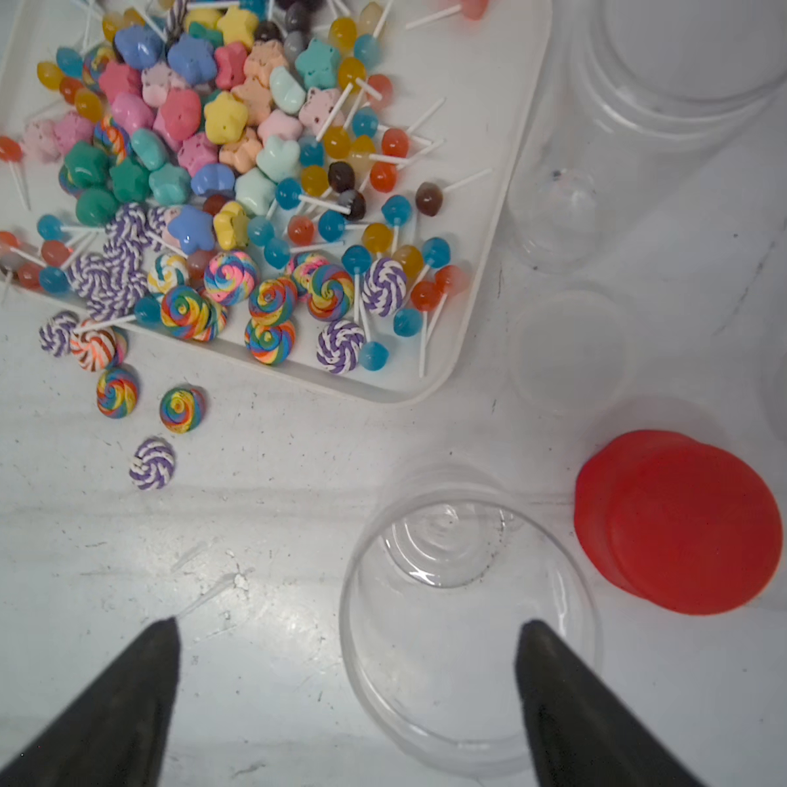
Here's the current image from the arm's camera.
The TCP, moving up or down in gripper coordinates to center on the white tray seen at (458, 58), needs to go 13 centimetres up.
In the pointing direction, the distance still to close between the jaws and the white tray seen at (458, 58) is 22 centimetres.
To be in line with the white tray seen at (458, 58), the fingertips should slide 6 centimetres right.
